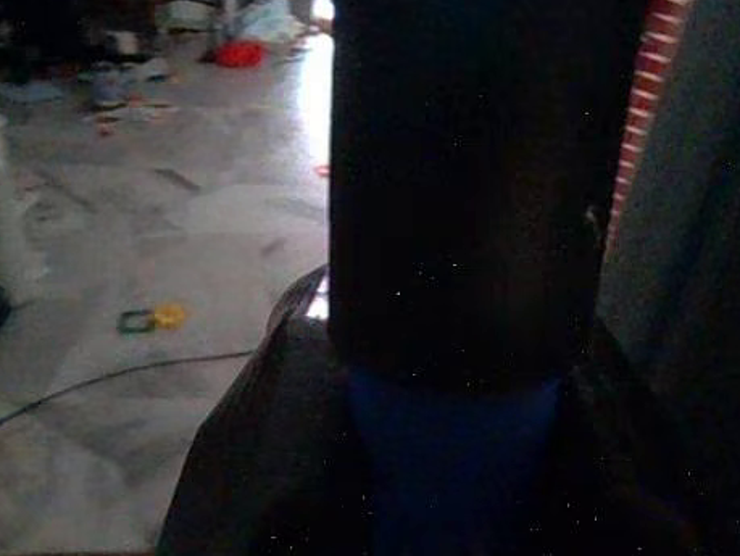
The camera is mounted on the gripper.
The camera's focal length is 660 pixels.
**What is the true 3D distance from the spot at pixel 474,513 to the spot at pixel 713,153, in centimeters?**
Best guess: 74.9 cm.

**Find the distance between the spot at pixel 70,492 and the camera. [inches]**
It's roughly 40.6 in from the lens.

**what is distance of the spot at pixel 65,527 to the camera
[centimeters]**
That's 97.7 cm.

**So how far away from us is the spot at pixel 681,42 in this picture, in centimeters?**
That's 64.3 cm.

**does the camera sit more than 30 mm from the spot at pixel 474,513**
Yes

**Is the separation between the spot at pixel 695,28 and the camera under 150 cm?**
Yes

